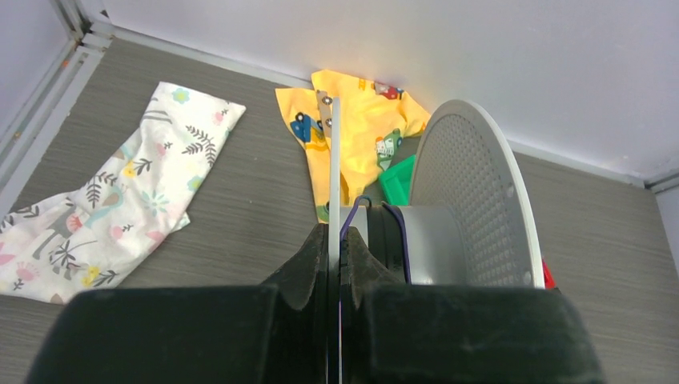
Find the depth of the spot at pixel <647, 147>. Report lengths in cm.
67.8 cm

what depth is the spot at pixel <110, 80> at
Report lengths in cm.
52.9 cm

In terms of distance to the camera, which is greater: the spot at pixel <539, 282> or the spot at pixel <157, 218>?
The spot at pixel <157, 218>

